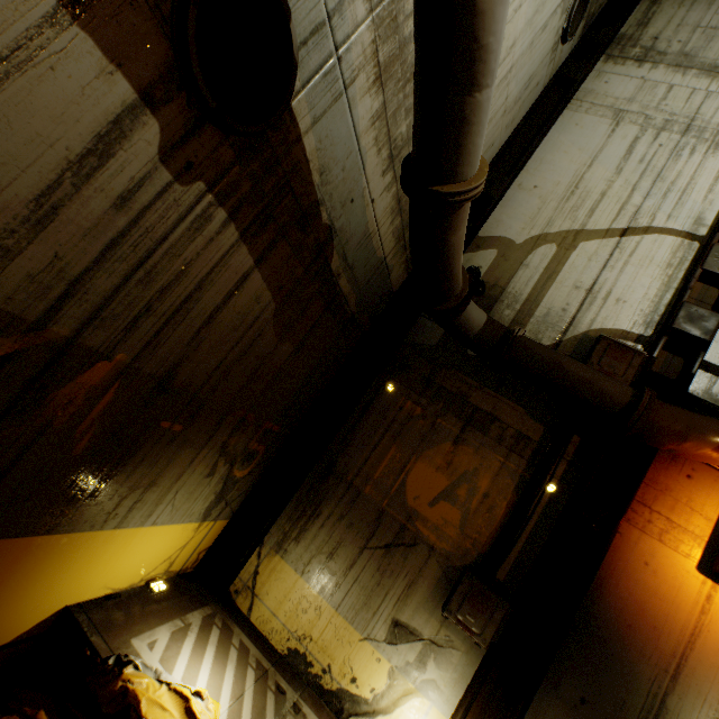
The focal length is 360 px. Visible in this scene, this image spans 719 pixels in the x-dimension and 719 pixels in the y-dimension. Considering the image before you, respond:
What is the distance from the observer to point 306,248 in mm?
3438

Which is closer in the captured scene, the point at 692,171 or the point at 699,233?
the point at 699,233

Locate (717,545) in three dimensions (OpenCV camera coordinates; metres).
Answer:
(3.94, 2.05, 3.96)

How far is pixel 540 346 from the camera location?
4402 mm

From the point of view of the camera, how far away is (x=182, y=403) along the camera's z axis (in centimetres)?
313

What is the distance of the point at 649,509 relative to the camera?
13.8 ft

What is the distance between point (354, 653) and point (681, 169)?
332 inches

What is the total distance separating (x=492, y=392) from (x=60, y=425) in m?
4.68

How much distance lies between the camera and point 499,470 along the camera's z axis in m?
4.68

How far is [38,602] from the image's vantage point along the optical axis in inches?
115

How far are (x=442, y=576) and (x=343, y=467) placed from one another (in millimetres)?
1815

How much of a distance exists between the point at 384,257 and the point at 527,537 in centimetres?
394

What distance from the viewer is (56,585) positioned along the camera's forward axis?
299 cm

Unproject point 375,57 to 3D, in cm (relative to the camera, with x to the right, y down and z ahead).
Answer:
(13, -248, 296)

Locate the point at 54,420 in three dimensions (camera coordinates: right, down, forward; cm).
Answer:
(-194, 39, 229)

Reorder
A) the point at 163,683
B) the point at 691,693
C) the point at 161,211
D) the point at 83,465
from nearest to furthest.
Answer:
the point at 161,211, the point at 83,465, the point at 163,683, the point at 691,693

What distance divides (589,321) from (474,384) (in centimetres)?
186

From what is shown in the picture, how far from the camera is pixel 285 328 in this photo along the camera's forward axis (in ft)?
12.5

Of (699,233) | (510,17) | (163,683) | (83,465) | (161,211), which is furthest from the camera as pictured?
(699,233)

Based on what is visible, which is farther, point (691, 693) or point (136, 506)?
point (691, 693)

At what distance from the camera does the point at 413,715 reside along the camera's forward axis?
3975 millimetres

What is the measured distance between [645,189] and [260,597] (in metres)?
8.29

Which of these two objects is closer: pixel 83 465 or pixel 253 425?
pixel 83 465
